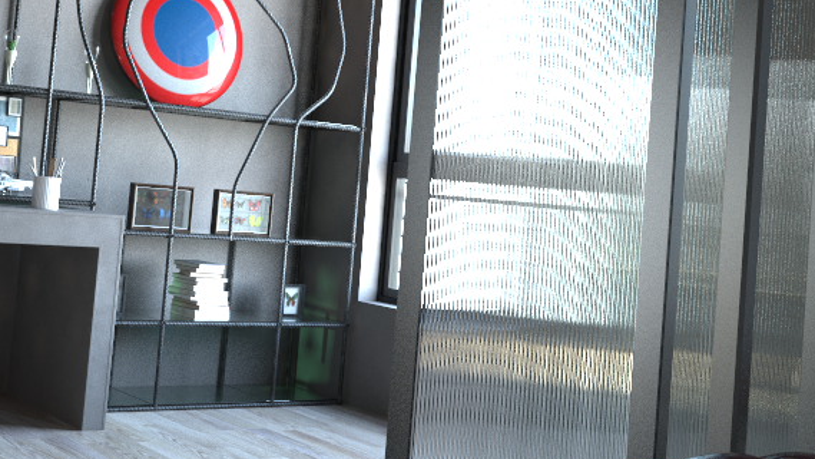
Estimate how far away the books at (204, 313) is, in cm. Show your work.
Edges: (170, 309), (230, 316)
True span ≈ 29.0 cm
Span in pixels = sqrt((230 - 170)^2 + (316 - 309)^2) = 60 px
Focal length ≈ 1270 px
Depth = focal length * true span / span in pixels = 1270 * 29.0 / 60 = 613.8 cm
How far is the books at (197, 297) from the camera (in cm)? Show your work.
Edges: (171, 297), (228, 298)
True span ≈ 27.1 cm
Span in pixels = sqrt((228 - 171)^2 + (298 - 297)^2) = 57 px
Depth = focal length * true span / span in pixels = 1270 * 27.1 / 57 = 603.8 cm
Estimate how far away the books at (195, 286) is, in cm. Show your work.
Edges: (170, 283), (226, 287)
True span ≈ 26.8 cm
Span in pixels = sqrt((226 - 170)^2 + (287 - 283)^2) = 56 px
Depth = focal length * true span / span in pixels = 1270 * 26.8 / 56 = 607.8 cm
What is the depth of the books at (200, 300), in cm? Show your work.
Edges: (174, 301), (228, 300)
True span ≈ 25.8 cm
Span in pixels = sqrt((228 - 174)^2 + (301 - 300)^2) = 54 px
Depth = focal length * true span / span in pixels = 1270 * 25.8 / 54 = 606.8 cm
